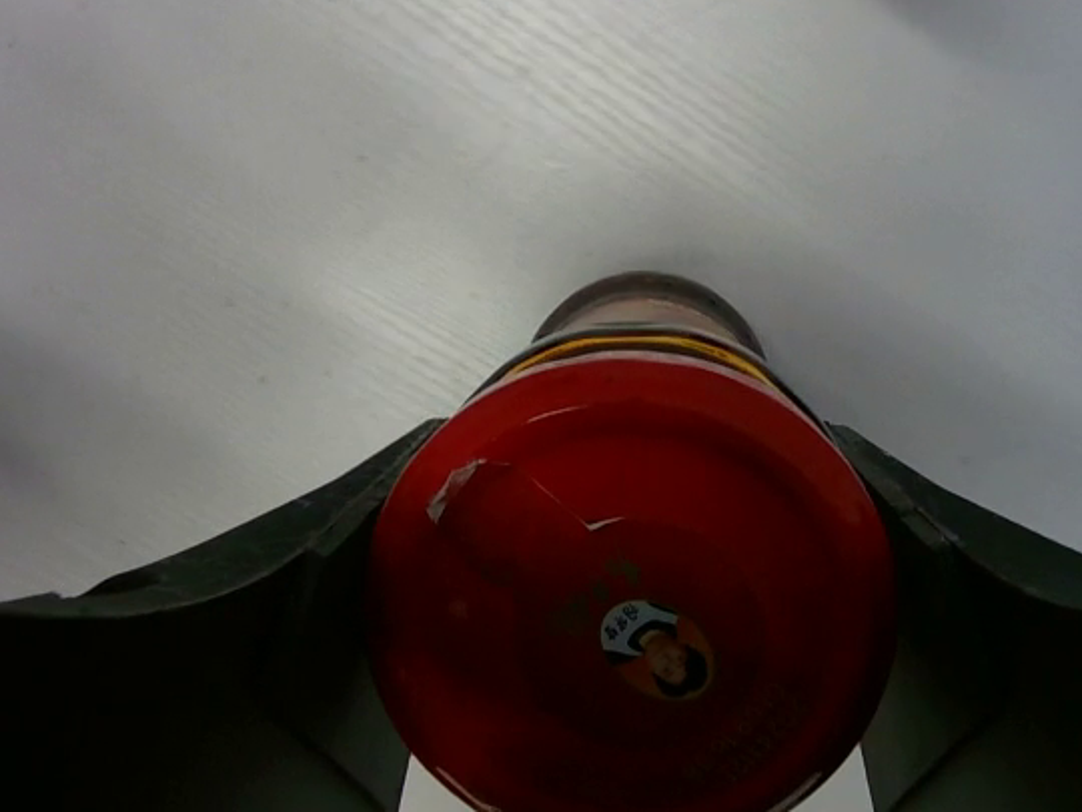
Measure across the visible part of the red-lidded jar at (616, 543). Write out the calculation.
Physical span ≈ 5.9 cm
Endpoints: (373, 543), (886, 543)
Span in pixels = 886 − 373 = 513 px
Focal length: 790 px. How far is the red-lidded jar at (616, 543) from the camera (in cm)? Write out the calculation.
Depth = focal length × physical span ÷ span in pixels = 790 × 5.9 ÷ 513 = 9.1 cm
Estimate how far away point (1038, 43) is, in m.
0.219
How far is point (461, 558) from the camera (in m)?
0.089
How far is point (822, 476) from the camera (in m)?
0.089
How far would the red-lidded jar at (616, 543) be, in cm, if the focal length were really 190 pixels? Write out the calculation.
Depth = focal length × physical span ÷ span in pixels = 190 × 5.9 ÷ 513 = 2.2 cm
